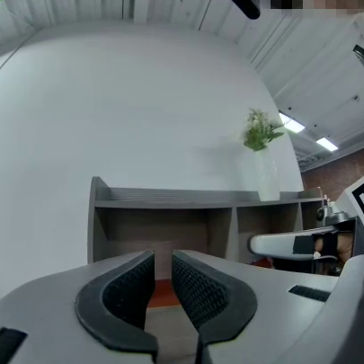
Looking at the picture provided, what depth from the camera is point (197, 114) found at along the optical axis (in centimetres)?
53.5

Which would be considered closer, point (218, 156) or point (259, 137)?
point (259, 137)

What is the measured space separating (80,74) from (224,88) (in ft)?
2.40

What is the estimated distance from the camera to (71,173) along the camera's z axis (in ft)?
1.07

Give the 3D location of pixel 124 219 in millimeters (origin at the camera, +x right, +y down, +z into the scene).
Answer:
(-159, 107, 349)

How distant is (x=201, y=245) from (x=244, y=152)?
414 millimetres

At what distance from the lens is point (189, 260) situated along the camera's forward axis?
0.09 metres

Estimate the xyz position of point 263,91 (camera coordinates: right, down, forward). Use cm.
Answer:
(60.0, -63.6, 81.5)

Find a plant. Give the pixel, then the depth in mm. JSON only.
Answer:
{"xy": [260, 130], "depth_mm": 416}

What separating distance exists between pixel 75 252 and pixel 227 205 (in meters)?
0.42

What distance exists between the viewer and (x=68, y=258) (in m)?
0.27

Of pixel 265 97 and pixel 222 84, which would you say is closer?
pixel 222 84

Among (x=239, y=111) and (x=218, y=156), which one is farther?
(x=239, y=111)

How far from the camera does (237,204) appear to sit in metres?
0.32

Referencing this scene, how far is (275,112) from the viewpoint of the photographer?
30.38 inches

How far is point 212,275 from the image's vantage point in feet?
0.21

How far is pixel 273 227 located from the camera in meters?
0.49

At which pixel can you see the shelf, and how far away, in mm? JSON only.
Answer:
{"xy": [174, 196], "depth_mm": 403}

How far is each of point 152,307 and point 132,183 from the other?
1.043 feet
